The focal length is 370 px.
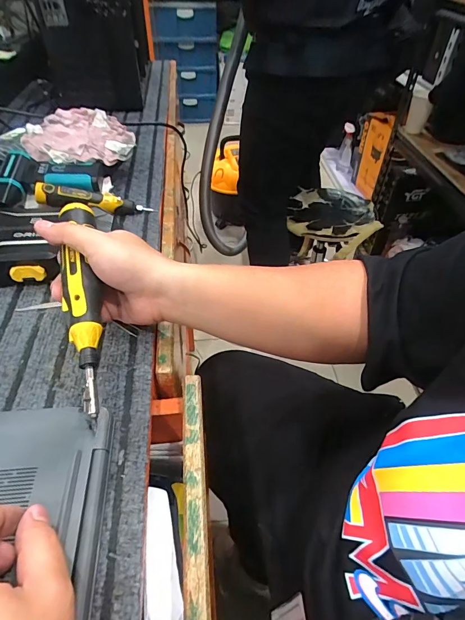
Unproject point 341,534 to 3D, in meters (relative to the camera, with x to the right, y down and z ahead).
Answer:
(0.091, 0.188, 0.308)

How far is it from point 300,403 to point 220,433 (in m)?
0.12

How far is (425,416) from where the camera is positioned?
0.844ft

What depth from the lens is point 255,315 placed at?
1.207 ft

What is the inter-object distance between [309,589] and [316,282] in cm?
27.3

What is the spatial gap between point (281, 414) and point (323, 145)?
104.0 centimetres

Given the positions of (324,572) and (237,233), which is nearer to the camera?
(324,572)

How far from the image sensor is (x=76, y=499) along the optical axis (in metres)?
0.27

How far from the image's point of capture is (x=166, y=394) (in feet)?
1.28

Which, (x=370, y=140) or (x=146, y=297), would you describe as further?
(x=370, y=140)

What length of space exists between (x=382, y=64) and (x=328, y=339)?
900 mm

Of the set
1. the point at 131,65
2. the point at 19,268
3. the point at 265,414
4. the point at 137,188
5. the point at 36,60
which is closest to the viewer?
the point at 19,268

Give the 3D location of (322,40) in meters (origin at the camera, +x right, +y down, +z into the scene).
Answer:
(0.179, -0.537, 0.732)

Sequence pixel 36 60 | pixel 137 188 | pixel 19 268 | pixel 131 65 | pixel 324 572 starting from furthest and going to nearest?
pixel 36 60, pixel 131 65, pixel 137 188, pixel 19 268, pixel 324 572

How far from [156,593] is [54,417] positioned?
16.1 cm

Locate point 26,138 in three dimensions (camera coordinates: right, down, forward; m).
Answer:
(-0.318, -0.264, 0.569)

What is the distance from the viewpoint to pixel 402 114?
125.0cm

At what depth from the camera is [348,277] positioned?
1.250 ft

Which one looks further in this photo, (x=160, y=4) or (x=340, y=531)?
(x=160, y=4)

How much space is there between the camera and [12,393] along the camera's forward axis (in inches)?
13.64

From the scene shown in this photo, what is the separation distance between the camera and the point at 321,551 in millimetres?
320

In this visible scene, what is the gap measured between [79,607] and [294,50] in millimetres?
919

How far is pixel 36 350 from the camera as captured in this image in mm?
382
